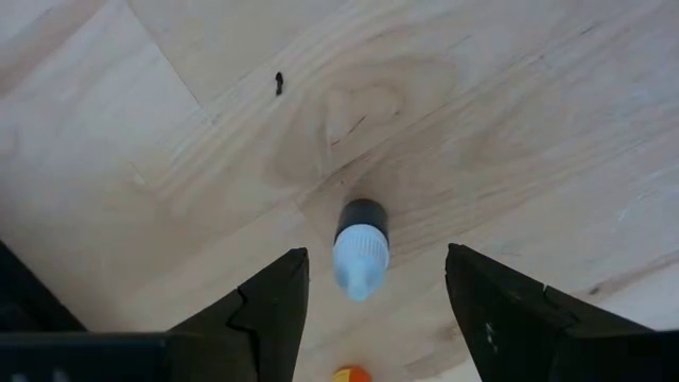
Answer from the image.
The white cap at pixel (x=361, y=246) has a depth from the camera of 10.6 cm.
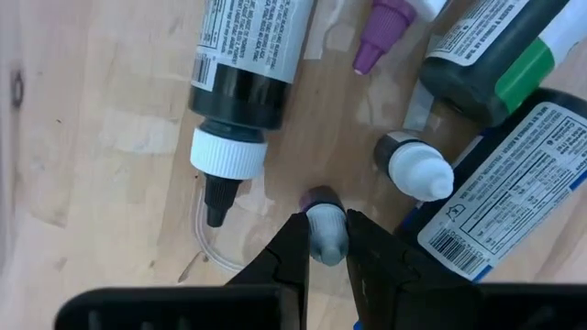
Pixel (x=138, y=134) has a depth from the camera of 13.7 cm.
